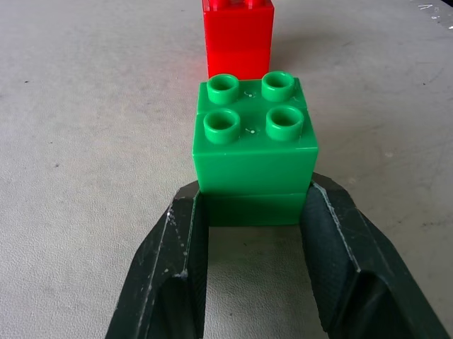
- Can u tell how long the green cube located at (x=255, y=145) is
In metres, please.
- It's 0.048 metres long.
